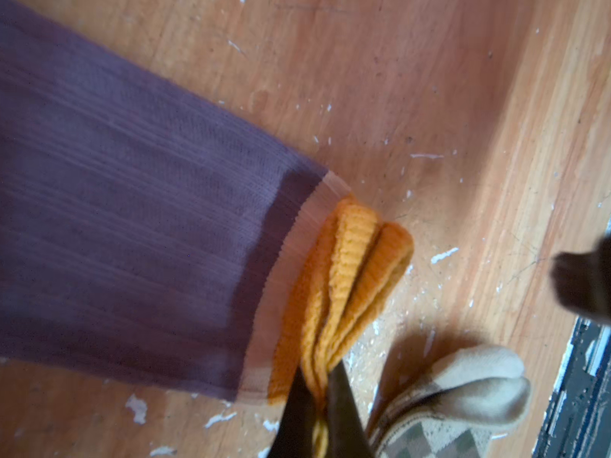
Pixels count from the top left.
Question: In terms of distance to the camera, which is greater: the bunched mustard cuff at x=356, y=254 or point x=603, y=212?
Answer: point x=603, y=212

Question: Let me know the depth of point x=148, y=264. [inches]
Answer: 3.7 inches

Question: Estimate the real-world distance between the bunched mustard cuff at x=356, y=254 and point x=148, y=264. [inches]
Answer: 2.9 inches

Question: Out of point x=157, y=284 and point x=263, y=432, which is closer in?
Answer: point x=157, y=284

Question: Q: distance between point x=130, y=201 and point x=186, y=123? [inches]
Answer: 1.2 inches

